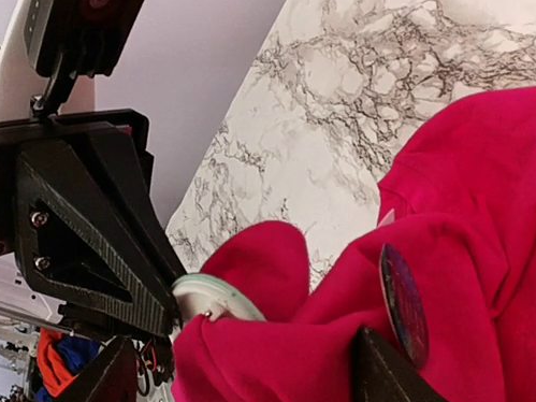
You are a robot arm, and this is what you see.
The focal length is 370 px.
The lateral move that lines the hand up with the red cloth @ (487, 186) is 14cm right.
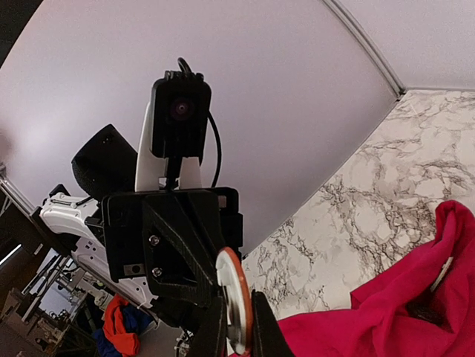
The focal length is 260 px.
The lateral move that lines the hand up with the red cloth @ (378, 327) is 12cm right.
